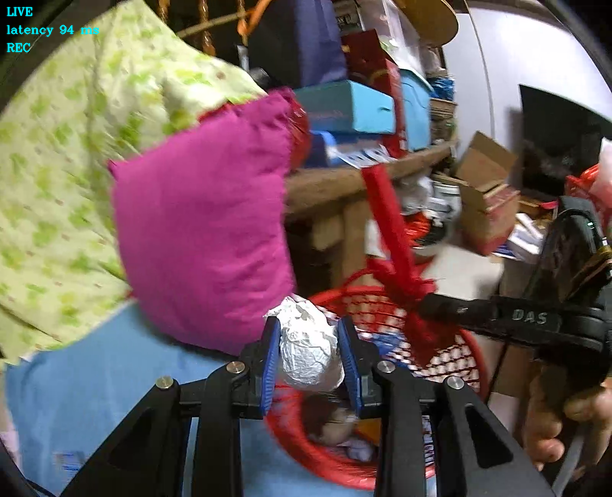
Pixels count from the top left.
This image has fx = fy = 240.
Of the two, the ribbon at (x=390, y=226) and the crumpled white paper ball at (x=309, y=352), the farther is the ribbon.
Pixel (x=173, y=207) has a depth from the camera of 24.2 centimeters.
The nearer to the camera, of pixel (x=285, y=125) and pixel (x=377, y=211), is pixel (x=377, y=211).
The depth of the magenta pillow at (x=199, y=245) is 24.7 centimeters.
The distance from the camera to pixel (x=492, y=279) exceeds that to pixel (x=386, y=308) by 69.9 centimeters.
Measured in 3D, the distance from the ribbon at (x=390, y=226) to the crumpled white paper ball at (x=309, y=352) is 9.7 centimeters.
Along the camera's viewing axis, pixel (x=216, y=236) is 24.0 centimeters out.
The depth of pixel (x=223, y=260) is 24.9 centimeters.
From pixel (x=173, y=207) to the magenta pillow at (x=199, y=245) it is 5.8 centimeters.
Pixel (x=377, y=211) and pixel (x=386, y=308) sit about 18.7 centimeters from each other.
